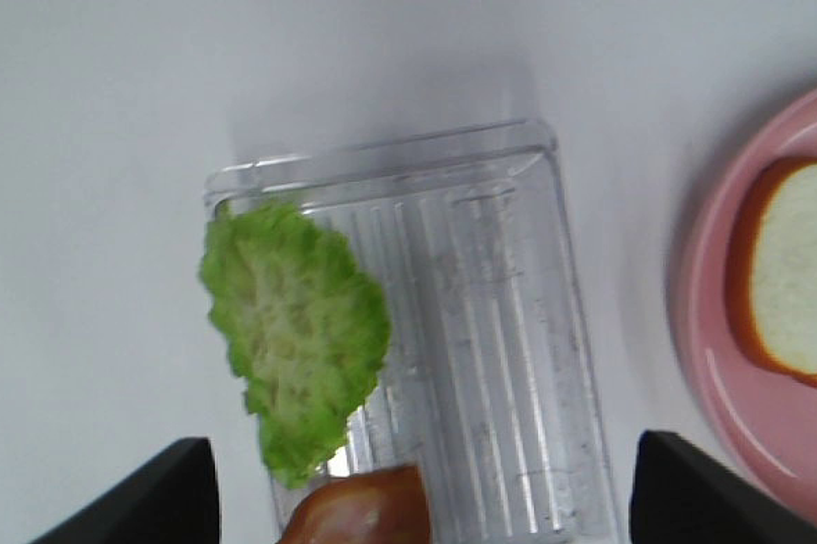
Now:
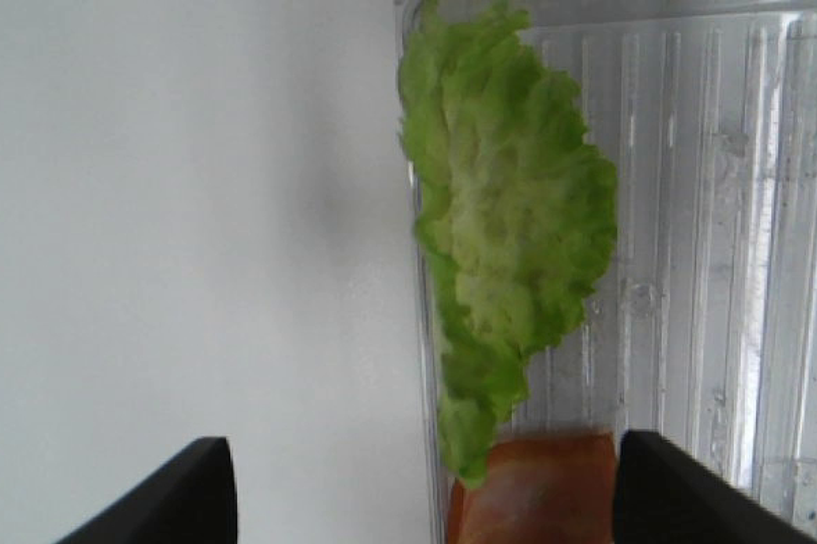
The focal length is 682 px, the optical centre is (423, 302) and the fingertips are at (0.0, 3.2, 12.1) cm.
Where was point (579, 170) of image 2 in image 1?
[357, 289]
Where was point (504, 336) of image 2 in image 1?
[322, 400]
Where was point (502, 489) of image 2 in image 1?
[346, 515]
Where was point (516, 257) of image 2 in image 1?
[323, 346]
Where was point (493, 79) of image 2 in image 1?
[288, 240]
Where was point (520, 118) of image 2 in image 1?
[312, 261]
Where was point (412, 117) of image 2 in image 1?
[206, 262]
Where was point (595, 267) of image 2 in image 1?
[379, 349]
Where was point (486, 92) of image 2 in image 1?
[284, 248]
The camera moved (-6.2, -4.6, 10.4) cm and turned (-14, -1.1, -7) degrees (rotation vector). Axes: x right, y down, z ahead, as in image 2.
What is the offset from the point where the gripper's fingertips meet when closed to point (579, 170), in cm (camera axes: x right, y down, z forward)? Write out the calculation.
In image 1: (357, 289)
Lens distortion: small
Corrected for the turn = (357, 289) rotated by (14, 1.1, 7) degrees = (381, 111)
Parallax in x = 381 - 579 = -198 px
Pixels from centre = 381 - 423 = -42 px
Depth = (focal length · move right - pixels from centre · move ahead) / parallax = (682 · (-6.2) - (-42) · 10.4) / (-198) = (-4228.4 - (-436.8)) / (-198) = -3791.6 / (-198) = 19.1 cm
Right of the camera = (x - centre x) · depth / focal length = (579 - 423) · 19.1 / 682 = 4.4 cm
Down from the camera = (y - centre y) · depth / focal length = (170 - 302) · 19.1 / 682 = -3.7 cm
Offset = (right, down, depth) - fingertips = (4.4, -3.7, 19.1) - (0.0, 3.2, 12.1) = (4.4, -6.9, 7.0) cm
Between the fingers? no
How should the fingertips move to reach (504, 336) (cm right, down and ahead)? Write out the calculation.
In image 1: (322, 400)
Lens distortion: small
Corrected for the turn = (322, 400) rotated by (14, 1.1, 7) degrees = (335, 221)
Parallax in x = 335 - 504 = -169 px
Pixels from centre = 335 - 423 = -88 px
Depth = (focal length · move right - pixels from centre · move ahead) / parallax = (682 · (-6.2) - (-88) · 10.4) / (-169) = (-4228.4 - (-915.2)) / (-169) = -3313.2 / (-169) = 19.6 cm
Right of the camera = (x - centre x) · depth / focal length = (504 - 423) · 19.6 / 682 = 2.3 cm
Down from the camera = (y - centre y) · depth / focal length = (336 - 302) · 19.6 / 682 = 1.0 cm
Offset = (right, down, depth) - fingertips = (2.3, 1.0, 19.6) - (0.0, 3.2, 12.1) = (2.3, -2.2, 7.5) cm
Between the fingers? no
